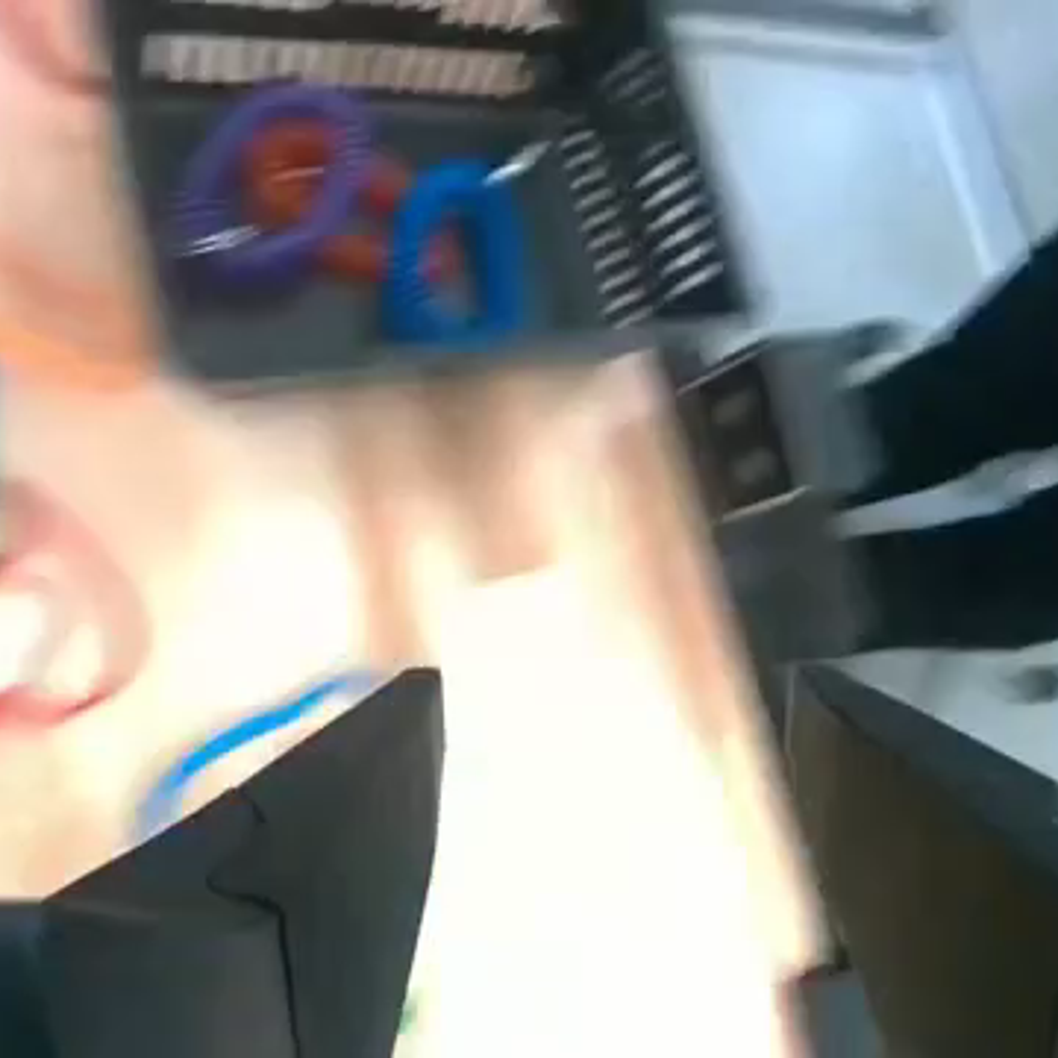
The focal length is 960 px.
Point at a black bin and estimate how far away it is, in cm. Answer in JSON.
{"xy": [486, 77], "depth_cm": 28.6}
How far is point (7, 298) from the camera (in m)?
0.226
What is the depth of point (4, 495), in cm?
21.7
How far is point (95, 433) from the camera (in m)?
0.229
